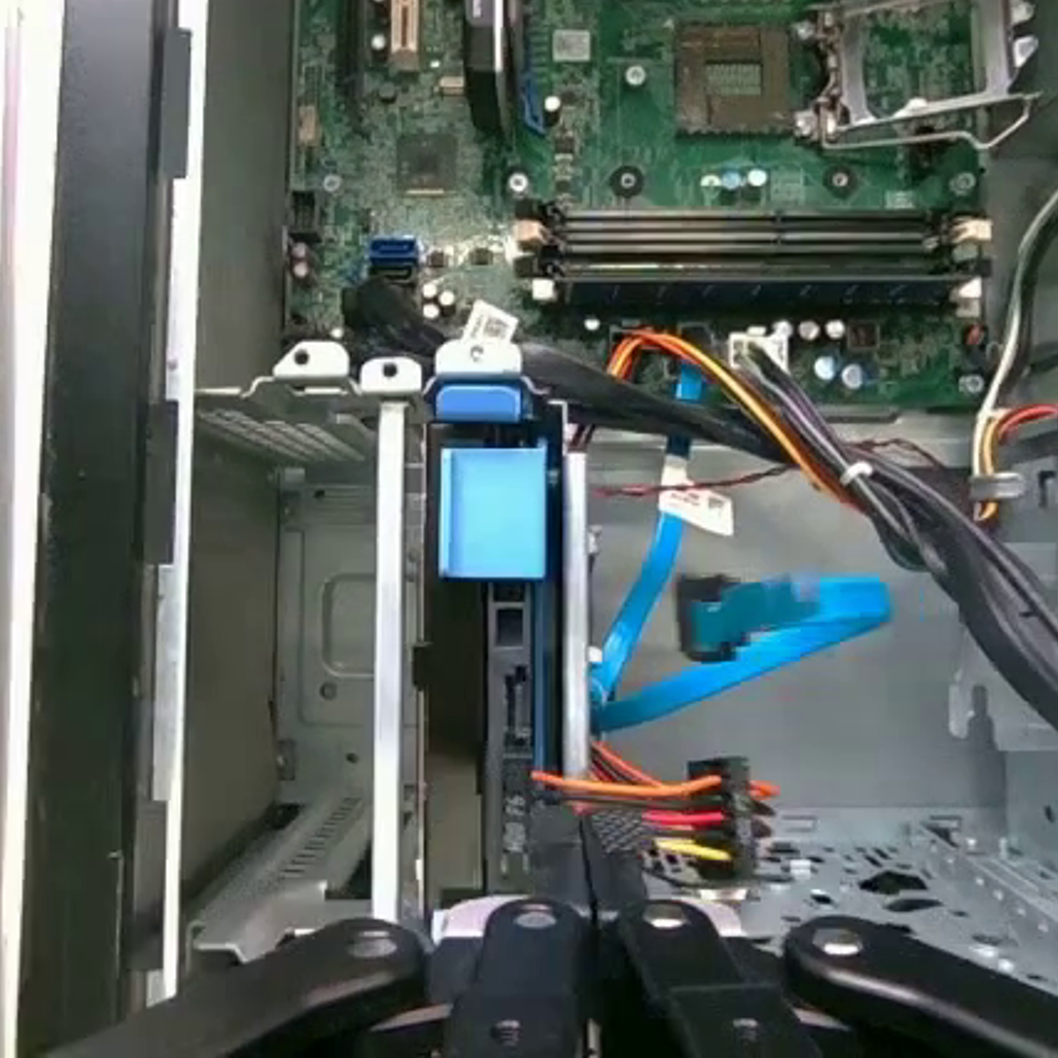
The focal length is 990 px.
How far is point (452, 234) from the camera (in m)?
0.334
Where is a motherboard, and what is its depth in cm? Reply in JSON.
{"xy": [563, 80], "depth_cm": 33.9}
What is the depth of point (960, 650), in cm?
32.5
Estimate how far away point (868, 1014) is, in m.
0.106
